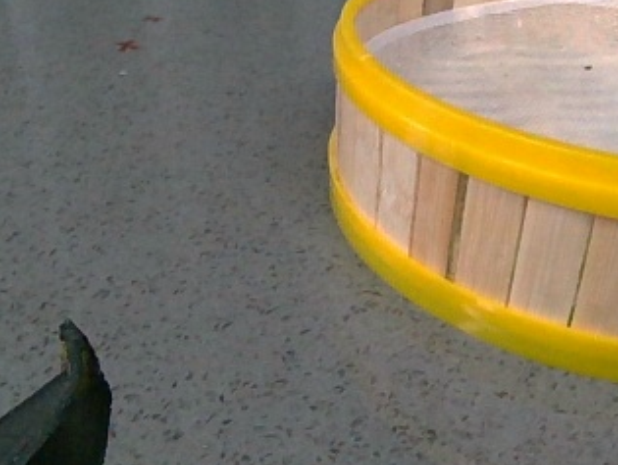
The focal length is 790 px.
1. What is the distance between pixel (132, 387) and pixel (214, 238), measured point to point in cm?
7.5 cm.
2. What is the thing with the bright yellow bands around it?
It is a round container with sides made of wooden slats.
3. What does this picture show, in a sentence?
It shows part of a round, yellow-banded wooden container on a speckled grey surface, with a dark pointed tip in the lower left corner.
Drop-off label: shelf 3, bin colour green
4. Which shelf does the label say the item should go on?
Shelf 3.
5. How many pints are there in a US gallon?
There are eight pints in a US gallon.
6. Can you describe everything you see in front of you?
I see a round container with wooden slat sides and two bright yellow bands, partly cut off at the right. It sits on a grey speckled surface that has a couple of small reddish marks near the top. A dark, pointed piece, probably part of my gripper, pokes in at the bottom left.
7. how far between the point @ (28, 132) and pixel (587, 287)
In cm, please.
24.8 cm.
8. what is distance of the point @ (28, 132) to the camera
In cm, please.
34.5 cm.
